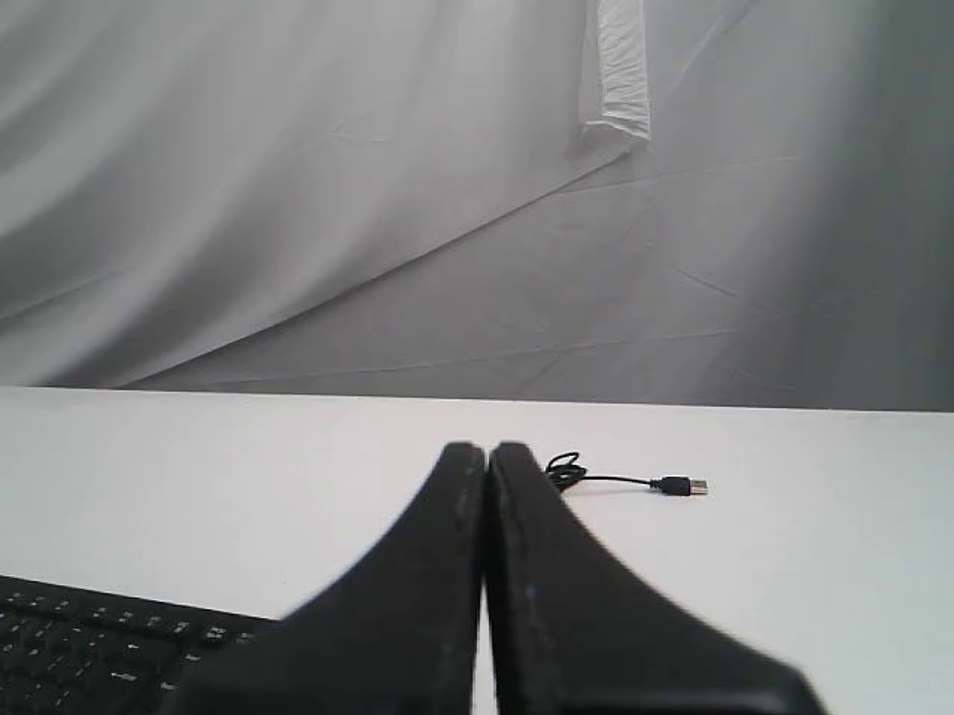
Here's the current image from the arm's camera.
> Is the keyboard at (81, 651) located on the left relative to the gripper in this image?
Yes
> Going by the picture from the wrist, should the gripper shift up or shift down to point at the keyboard? Tell me briefly.
Down.
> Forward gap along the gripper's pointing direction between gripper tips and the keyboard? Tell me briefly.
Estimated 0.216 m.
